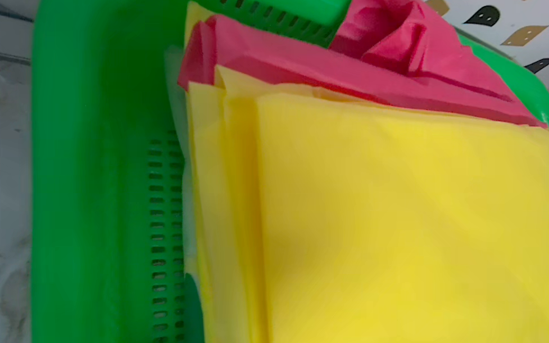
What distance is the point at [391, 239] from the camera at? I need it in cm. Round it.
Depth: 14 cm.
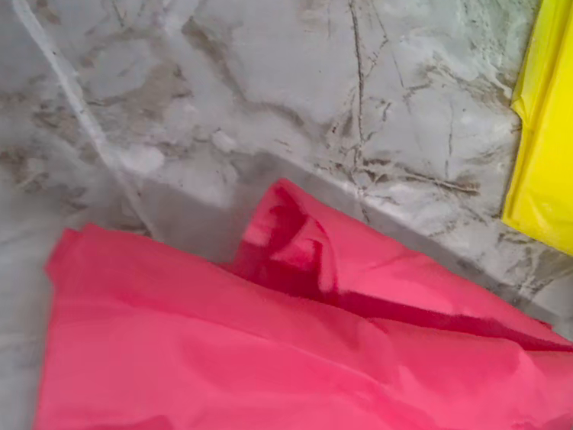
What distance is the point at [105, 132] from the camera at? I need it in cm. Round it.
Depth: 23 cm.
